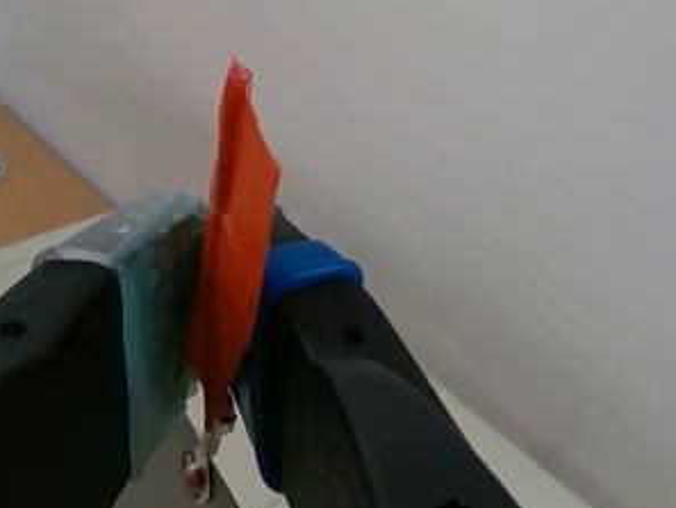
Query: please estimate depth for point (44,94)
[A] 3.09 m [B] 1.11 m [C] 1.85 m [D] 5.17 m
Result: B
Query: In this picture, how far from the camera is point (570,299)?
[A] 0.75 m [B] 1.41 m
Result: A
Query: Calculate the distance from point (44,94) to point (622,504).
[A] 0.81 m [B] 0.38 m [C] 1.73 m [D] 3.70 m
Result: A
